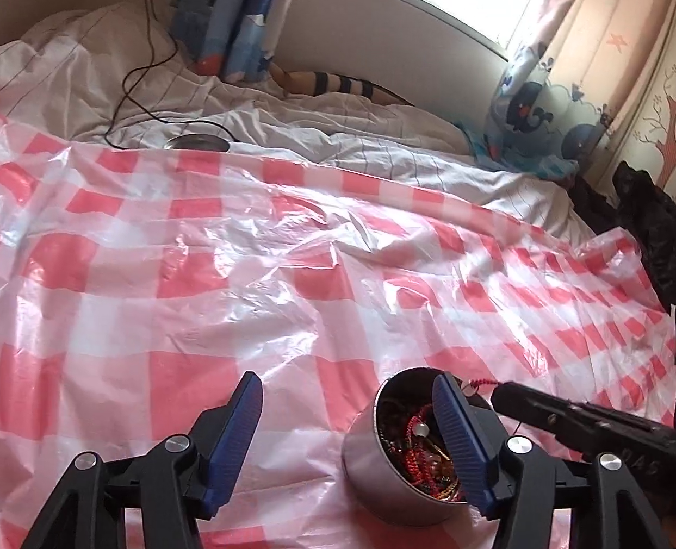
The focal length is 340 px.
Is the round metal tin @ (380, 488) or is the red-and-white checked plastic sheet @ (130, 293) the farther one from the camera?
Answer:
The red-and-white checked plastic sheet.
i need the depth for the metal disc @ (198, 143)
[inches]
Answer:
Approx. 17.2 in.
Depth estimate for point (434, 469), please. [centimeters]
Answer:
Approx. 17.6 cm.
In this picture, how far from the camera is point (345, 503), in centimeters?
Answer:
Approx. 16.0 cm.
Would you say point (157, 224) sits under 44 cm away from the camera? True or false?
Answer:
True.
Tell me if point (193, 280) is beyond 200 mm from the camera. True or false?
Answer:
True.
